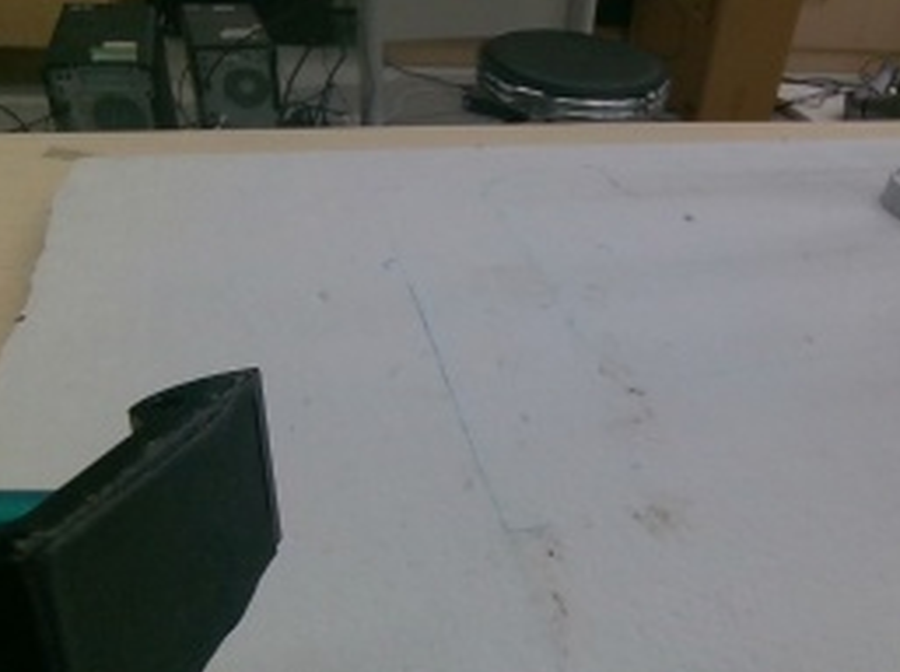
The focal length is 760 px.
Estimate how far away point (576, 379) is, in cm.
25.9
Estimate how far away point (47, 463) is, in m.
0.20
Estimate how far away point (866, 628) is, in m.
0.19
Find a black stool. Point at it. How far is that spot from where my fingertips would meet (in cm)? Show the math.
Where the fingertips would meet: at (630, 401), depth ≈ 11.2 cm
Black stool: at (569, 75), depth ≈ 116.2 cm
Ahead = object depth - fingertip depth = 116.2 - 11.2 = 105.0 cm
Right of the fingertips ≈ 0.7 cm
Down from the fingertips ≈ -43.8 cm
Distance = √(ahead² + right² + down²) = √(105.0² + 0.7² + (-43.8)²) = 113.8 cm
